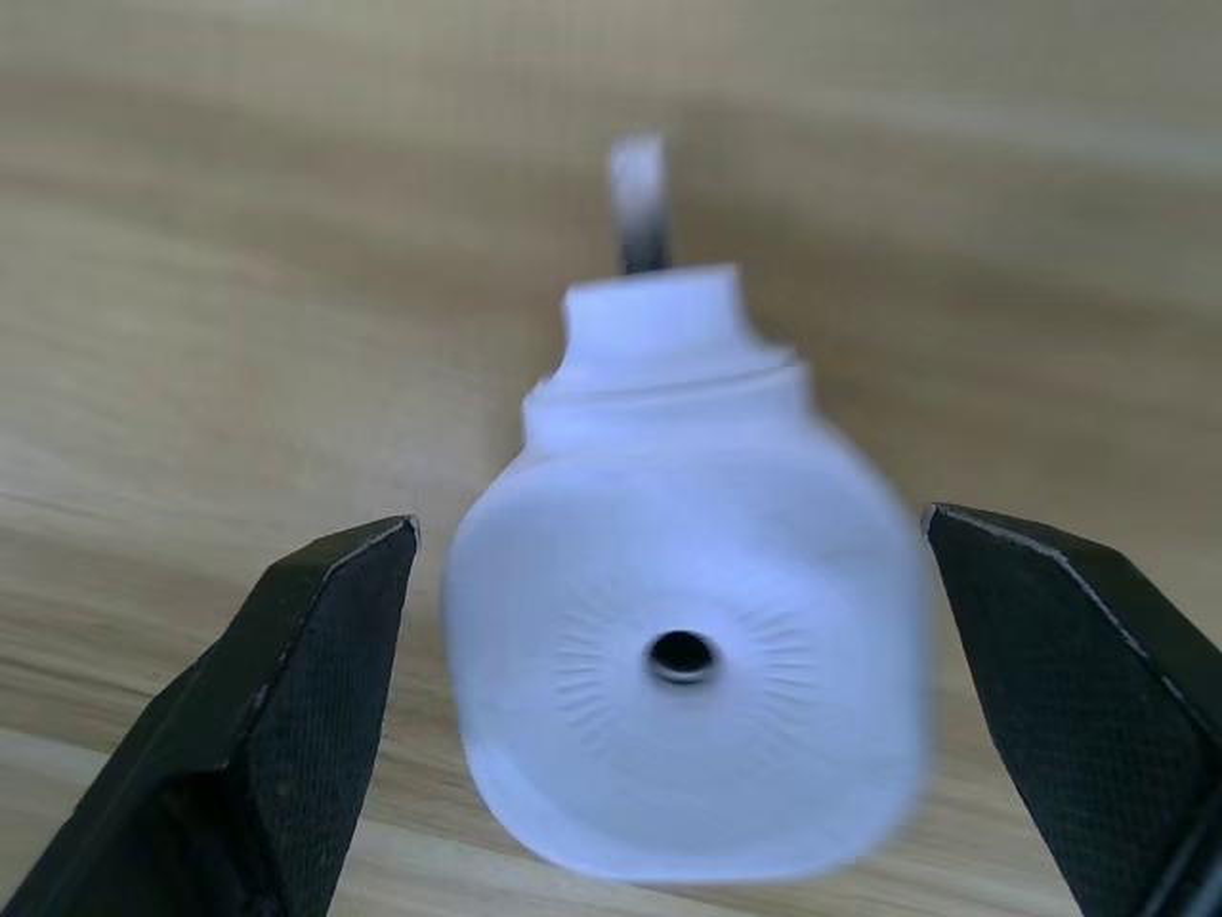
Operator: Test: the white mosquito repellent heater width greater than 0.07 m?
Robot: no
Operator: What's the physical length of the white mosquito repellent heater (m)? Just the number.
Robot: 0.071
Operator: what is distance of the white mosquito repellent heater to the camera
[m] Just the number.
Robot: 0.085
